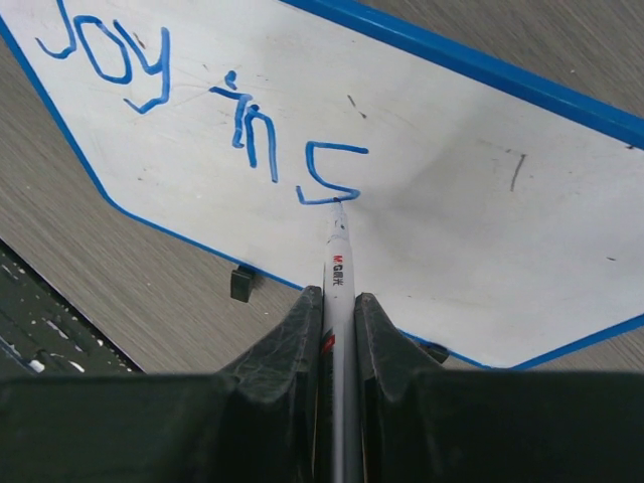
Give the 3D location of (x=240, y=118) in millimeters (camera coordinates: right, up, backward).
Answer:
(-32, 49, -175)

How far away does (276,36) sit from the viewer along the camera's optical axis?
13.5 centimetres

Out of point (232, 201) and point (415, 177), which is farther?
point (232, 201)

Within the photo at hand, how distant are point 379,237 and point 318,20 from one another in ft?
0.353

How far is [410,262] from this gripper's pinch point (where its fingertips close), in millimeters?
76

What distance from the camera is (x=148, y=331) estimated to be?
1.137ft

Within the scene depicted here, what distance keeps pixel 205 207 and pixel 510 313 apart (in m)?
0.176

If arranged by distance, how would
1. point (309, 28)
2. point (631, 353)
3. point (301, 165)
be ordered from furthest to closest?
point (631, 353)
point (301, 165)
point (309, 28)

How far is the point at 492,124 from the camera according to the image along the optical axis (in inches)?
5.05

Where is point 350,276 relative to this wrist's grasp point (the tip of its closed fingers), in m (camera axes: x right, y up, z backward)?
(0.003, 0.009, 0.009)

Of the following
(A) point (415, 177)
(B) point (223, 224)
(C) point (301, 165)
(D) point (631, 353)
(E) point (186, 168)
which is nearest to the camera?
(A) point (415, 177)

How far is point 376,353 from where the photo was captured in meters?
0.088

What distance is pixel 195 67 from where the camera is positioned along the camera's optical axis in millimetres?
161

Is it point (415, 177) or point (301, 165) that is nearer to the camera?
point (415, 177)

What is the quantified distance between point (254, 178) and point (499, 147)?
11.5 cm

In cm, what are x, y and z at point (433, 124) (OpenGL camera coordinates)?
(3.6, 3.8, -13.8)

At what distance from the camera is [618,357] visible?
11.96 inches

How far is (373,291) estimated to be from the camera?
10.17 inches

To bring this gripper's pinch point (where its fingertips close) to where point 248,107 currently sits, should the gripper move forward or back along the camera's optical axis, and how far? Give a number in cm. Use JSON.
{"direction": "forward", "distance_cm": 1.9}

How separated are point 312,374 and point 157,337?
0.947ft

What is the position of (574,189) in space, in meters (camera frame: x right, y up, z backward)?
(0.082, 0.017, -0.136)

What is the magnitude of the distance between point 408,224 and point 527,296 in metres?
0.067

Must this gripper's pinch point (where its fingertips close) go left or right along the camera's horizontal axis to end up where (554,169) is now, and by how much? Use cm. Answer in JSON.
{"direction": "right", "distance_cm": 6.7}

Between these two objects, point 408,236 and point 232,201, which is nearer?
point 408,236

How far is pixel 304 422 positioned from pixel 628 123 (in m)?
0.113

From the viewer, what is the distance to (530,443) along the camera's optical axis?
3.0cm

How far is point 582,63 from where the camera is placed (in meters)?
0.278
